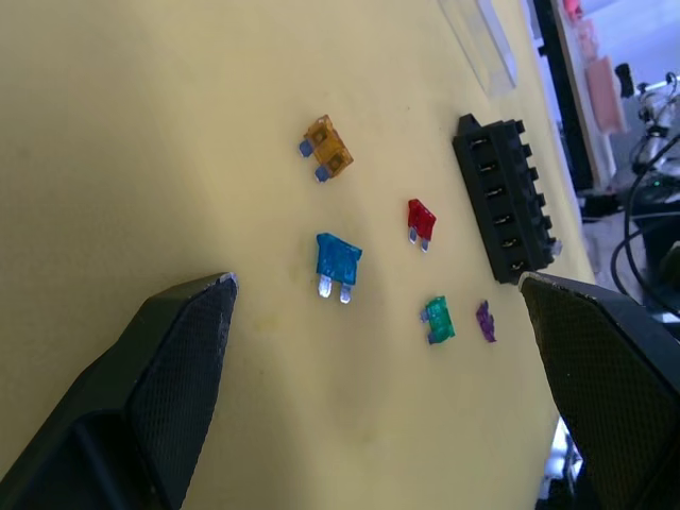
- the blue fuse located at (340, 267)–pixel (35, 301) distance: 80 mm
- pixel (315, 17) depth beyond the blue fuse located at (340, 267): 23 mm
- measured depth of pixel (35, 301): 70 mm
